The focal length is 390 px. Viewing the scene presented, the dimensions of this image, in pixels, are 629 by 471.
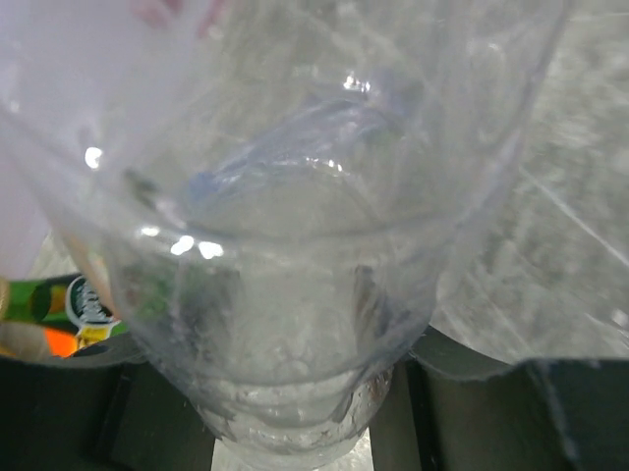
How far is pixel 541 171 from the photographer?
0.265 metres

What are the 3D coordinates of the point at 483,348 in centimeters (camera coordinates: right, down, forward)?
(11.7, 7.6, 26.3)

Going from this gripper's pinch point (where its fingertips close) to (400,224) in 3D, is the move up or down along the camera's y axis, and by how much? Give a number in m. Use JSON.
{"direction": "up", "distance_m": 0.028}

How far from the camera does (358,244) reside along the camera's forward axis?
0.305 metres

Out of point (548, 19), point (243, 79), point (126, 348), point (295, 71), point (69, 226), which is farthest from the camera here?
point (69, 226)

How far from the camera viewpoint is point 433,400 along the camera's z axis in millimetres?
57

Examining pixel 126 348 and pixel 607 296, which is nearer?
pixel 126 348

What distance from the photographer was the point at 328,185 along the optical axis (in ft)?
1.071

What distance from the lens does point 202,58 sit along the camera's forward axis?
0.416m

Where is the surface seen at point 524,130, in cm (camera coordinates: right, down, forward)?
(15.2, -7.8, 27.5)

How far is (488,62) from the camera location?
0.291 m

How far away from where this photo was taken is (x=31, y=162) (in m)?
0.461

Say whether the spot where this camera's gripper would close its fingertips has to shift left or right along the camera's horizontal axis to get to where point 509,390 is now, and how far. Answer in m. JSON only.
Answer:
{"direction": "right", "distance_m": 0.027}

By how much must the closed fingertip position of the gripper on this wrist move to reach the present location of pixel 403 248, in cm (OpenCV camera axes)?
(7.4, -0.9, 14.3)

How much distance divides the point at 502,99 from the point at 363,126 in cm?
10.7

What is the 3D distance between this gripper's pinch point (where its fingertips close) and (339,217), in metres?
0.172

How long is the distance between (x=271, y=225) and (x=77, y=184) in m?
0.255

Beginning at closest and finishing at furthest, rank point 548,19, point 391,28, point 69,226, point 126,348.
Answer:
point 126,348 → point 548,19 → point 391,28 → point 69,226

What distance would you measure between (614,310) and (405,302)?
12.9 cm

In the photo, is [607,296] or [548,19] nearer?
[607,296]

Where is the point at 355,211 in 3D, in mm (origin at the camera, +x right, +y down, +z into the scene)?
(34, -21, 312)

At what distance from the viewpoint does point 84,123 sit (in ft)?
1.484

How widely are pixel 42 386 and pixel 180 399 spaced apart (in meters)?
0.051

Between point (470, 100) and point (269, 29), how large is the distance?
0.226 meters

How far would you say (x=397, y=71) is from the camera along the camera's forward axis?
32.4 centimetres

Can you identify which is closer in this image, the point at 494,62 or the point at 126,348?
the point at 126,348

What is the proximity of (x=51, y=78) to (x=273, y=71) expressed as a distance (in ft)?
0.956
